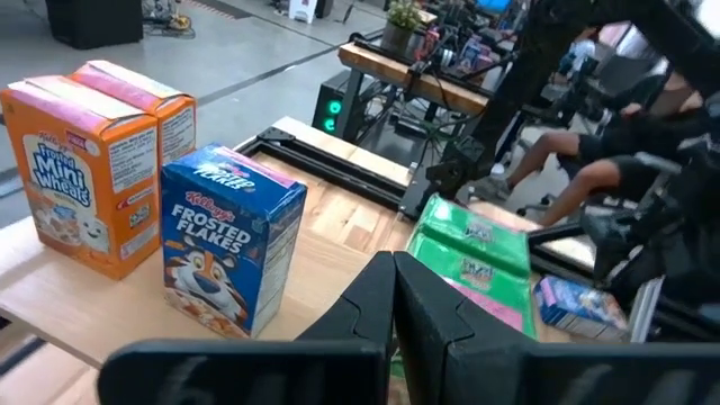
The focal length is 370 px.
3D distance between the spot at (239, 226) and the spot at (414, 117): 2.48 m
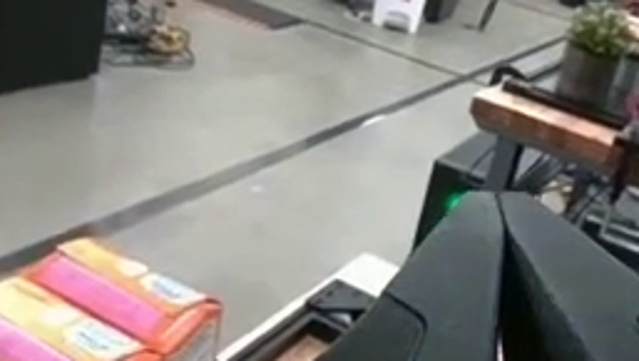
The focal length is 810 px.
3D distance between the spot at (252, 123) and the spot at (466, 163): 1.48 m
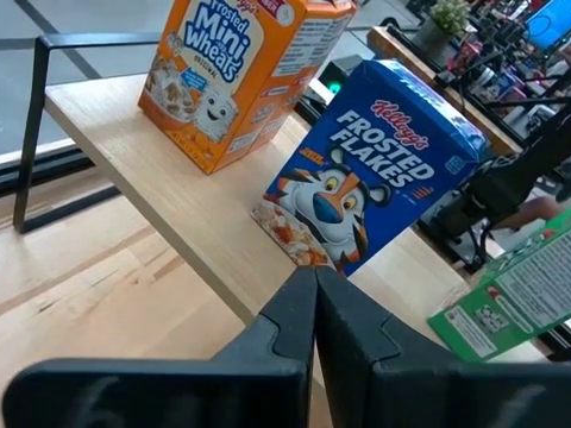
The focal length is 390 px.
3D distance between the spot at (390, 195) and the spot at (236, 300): 0.10 m
